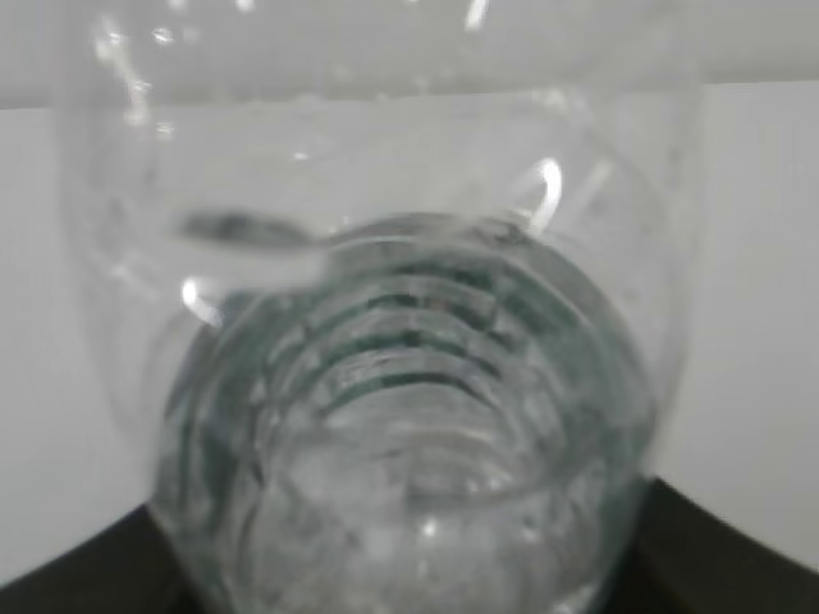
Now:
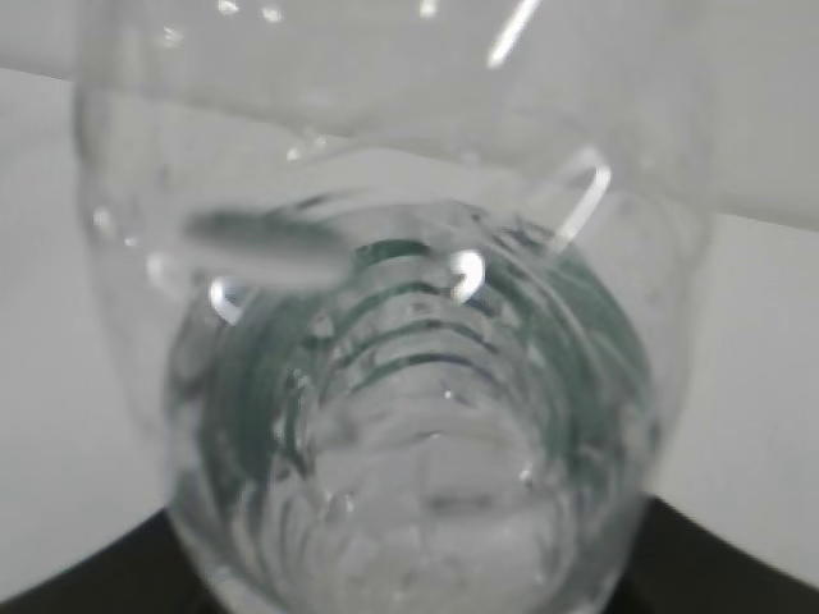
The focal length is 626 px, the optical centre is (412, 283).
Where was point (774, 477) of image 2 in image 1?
out of view
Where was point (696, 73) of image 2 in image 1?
out of view
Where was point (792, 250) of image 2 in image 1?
[796, 104]
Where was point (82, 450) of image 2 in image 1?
out of view
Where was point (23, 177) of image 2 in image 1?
out of view
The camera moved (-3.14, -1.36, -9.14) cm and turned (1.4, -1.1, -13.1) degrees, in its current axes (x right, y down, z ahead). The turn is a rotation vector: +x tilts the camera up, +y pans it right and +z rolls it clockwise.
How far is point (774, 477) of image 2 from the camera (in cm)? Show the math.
In image 1: out of view, so can't triangulate
Estimated depth ≈ 25.1 cm
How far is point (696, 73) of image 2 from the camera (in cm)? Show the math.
In image 1: out of view, so can't triangulate
Estimated depth ≈ 41.6 cm
